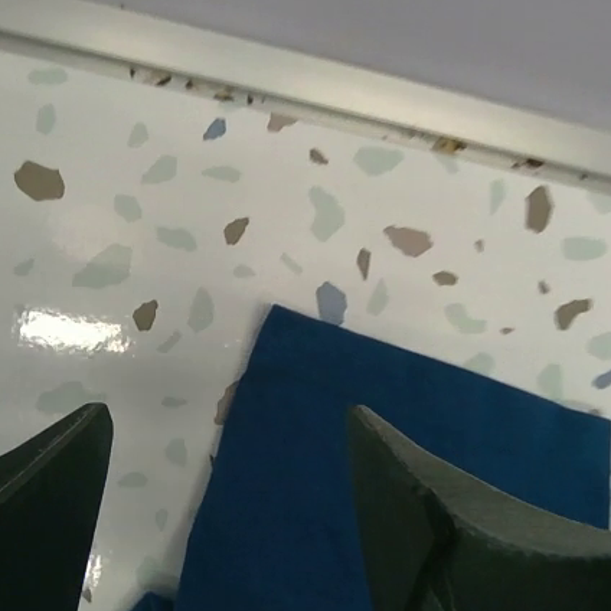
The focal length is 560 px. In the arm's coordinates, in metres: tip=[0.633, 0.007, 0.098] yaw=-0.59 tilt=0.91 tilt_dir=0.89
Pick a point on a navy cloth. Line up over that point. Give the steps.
Navy cloth: at (271, 592)
Spot straight below the gripper: (210, 396)
Gap right in the image ~ 0.025 m
Gap up in the image ~ -0.076 m
Image right, in the arm's axes = (cos(yaw), sin(yaw)) = (cos(-0.59), sin(-0.59)) = (0.831, -0.556)
Image up, in the arm's axes = (-sin(yaw), cos(yaw)) = (0.556, 0.831)
Move = gap right * image right + gap up * image up = 0.025 * (0.831, -0.556) + (-0.076) * (0.556, 0.831) = (-0.021, -0.077) m
Target = tip + move = (0.633, 0.007) + (-0.021, -0.077) = (0.612, -0.070) m
Length of the move = sqrt((-0.021)**2 + (-0.077)**2) = 0.080 m
Lined up before moving (within 0.02 m)? 0.080 >= 0.02, so no
